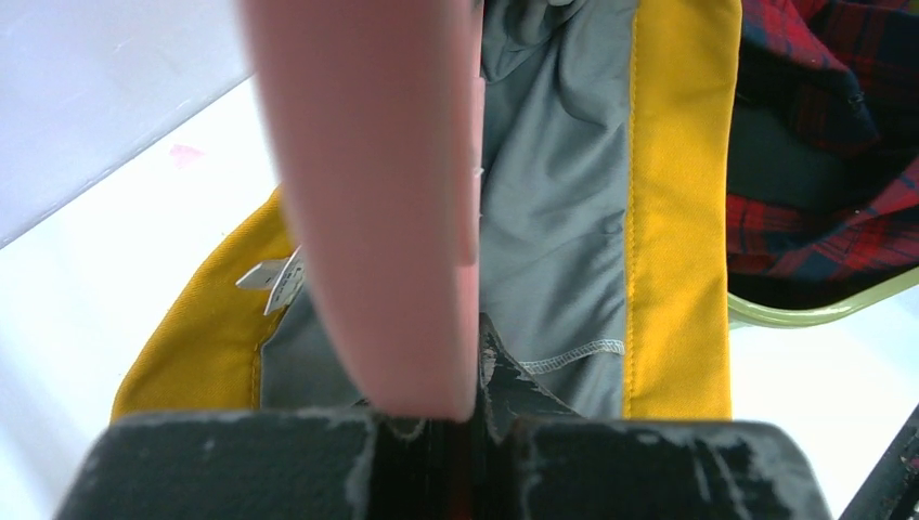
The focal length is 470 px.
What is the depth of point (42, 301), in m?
0.44
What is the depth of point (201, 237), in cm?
45.8
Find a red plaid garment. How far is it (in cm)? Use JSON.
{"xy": [840, 111], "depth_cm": 25.9}
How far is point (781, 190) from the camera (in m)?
0.28
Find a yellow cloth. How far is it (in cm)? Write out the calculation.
Location: (687, 31)
Endpoints: (627, 207), (724, 210)
Apparent span = √((724 - 627)² + (210 - 207)²) = 97 px
Real span ≈ 3.9 cm
Depth = focal length × real span / apparent span = 470 × 3.9 / 97 = 18.9 cm
